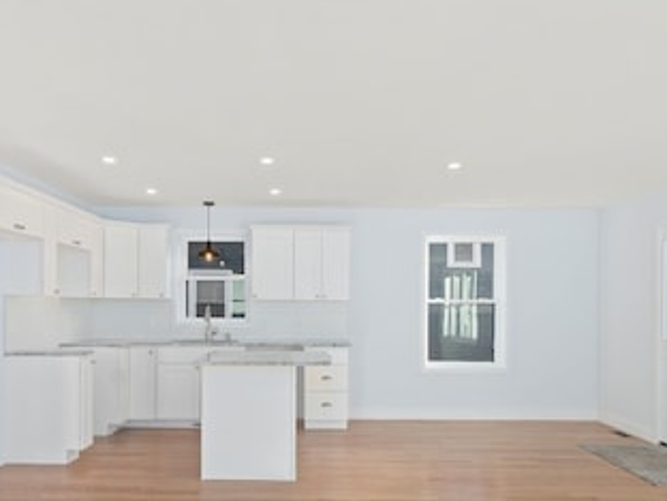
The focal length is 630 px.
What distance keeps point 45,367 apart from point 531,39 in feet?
13.5

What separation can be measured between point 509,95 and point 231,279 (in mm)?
4324

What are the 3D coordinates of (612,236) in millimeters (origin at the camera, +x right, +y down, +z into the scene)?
(2990, -109, 7096)

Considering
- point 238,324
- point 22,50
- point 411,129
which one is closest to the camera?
point 22,50

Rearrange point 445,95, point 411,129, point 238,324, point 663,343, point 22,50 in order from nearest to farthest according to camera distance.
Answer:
1. point 22,50
2. point 445,95
3. point 411,129
4. point 663,343
5. point 238,324

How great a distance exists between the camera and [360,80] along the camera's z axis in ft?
10.6

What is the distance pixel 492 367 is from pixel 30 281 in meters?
4.98

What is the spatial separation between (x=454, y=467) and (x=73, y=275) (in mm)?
3951

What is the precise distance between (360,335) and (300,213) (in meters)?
1.55

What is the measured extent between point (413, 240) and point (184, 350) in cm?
286

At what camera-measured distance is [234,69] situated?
10.0 feet

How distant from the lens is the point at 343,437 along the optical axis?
6002mm

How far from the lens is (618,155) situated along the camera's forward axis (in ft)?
15.9

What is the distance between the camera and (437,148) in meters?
4.62

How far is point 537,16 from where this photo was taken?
2593 mm

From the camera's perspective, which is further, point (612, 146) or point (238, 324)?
point (238, 324)

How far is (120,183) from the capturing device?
566 cm

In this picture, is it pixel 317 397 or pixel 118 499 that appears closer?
pixel 118 499

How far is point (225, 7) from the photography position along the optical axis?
2.46 m

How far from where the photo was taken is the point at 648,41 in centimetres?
285

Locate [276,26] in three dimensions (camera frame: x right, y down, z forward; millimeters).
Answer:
(-237, -880, 2620)

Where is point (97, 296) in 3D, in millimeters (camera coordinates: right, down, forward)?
(-2421, 478, 6204)

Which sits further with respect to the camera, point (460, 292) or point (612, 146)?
point (460, 292)
